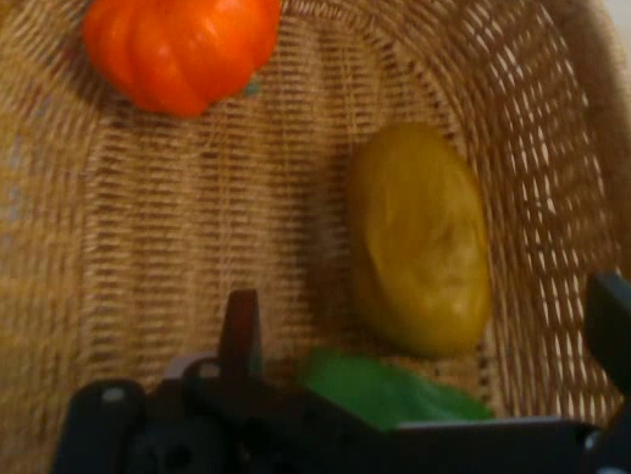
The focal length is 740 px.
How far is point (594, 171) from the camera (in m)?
0.287
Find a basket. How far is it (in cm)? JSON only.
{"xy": [26, 290], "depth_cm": 29.4}
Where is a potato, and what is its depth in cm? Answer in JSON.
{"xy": [419, 241], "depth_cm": 26.8}
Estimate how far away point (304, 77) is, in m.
0.349
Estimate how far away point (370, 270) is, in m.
0.270
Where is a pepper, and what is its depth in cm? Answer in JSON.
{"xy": [385, 391], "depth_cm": 24.5}
